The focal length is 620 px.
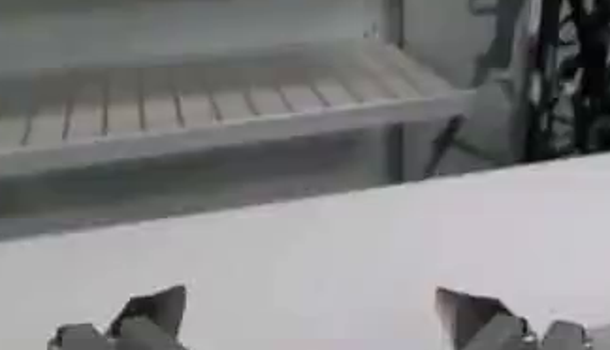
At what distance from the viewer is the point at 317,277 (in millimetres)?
481

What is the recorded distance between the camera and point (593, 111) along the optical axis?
1159mm

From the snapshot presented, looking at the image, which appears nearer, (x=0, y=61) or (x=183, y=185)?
(x=0, y=61)

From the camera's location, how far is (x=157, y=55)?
1228 millimetres

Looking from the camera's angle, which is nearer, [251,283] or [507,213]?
[251,283]

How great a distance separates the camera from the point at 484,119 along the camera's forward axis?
3.479ft

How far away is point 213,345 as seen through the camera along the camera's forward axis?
0.416 meters

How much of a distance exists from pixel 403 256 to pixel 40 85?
0.885m

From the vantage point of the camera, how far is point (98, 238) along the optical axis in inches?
21.11

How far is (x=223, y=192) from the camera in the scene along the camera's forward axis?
135.4 cm

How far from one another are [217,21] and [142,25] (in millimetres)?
150

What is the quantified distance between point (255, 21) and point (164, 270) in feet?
2.813

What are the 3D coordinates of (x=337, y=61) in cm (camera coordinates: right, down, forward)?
(6.4, -22.6, 123.0)

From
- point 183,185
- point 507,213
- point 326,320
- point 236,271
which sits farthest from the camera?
point 183,185

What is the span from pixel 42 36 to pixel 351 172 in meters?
0.709

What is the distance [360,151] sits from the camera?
1.404 meters

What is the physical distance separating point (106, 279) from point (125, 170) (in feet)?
2.693

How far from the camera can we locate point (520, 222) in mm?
546

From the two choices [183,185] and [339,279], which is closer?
[339,279]

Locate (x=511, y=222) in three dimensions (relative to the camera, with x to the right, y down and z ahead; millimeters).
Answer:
(177, 41, 547)

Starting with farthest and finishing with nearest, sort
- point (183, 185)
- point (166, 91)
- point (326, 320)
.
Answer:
point (183, 185), point (166, 91), point (326, 320)

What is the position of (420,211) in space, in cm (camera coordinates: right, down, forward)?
(10.3, 3.3, 56.5)

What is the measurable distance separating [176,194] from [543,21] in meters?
0.806
